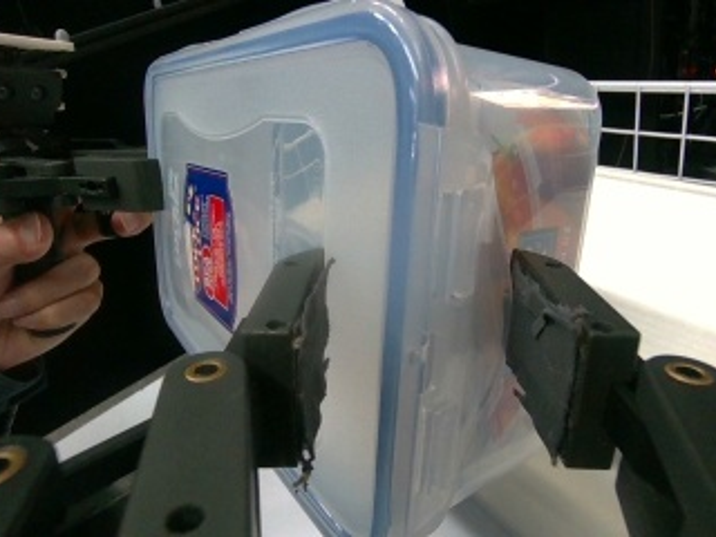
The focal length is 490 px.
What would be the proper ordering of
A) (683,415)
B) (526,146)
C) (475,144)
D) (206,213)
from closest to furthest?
(683,415), (475,144), (526,146), (206,213)

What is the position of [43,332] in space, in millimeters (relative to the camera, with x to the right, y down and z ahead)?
(-186, 38, 290)

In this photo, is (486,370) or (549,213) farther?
(549,213)

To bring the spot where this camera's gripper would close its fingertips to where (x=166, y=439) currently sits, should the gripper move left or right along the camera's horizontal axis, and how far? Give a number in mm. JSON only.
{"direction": "left", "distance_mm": 33}

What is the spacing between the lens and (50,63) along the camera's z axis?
10.67 inches

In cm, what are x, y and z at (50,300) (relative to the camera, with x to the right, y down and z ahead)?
(-17.2, 1.8, 27.5)

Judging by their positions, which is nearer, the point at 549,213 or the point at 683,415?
the point at 683,415

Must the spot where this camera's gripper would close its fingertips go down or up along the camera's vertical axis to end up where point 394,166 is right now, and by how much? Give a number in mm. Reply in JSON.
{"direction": "up", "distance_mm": 24}

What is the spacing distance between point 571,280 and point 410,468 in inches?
1.84

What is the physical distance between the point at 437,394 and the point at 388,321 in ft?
0.06

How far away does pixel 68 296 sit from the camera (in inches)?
11.11

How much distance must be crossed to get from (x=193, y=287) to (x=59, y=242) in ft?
0.33

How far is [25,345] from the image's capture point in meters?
0.29

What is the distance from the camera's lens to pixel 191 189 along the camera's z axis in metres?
0.21

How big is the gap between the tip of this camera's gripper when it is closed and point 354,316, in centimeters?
1.8

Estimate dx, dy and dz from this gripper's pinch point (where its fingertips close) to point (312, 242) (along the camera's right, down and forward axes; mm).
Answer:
(-22, -13, 8)

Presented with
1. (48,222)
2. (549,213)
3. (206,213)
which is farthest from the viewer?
(48,222)

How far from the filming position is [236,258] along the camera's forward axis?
0.18 metres

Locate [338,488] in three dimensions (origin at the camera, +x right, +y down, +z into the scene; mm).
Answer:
(-4, 51, 112)

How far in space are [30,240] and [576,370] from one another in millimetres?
249

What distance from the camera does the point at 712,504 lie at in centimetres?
4.9

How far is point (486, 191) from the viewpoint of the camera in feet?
0.30

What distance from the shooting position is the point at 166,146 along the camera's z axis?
0.752 feet

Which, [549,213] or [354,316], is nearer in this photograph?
[354,316]

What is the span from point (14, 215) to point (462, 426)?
232mm

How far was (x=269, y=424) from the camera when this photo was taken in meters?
0.07
